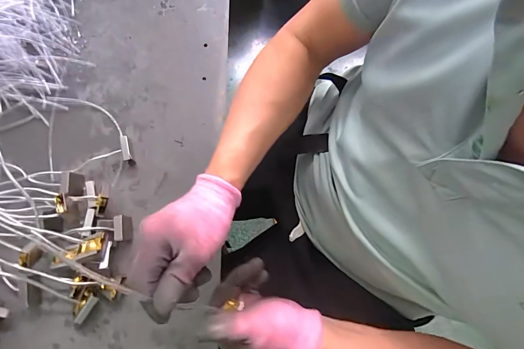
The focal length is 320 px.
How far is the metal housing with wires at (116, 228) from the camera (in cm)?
43.6
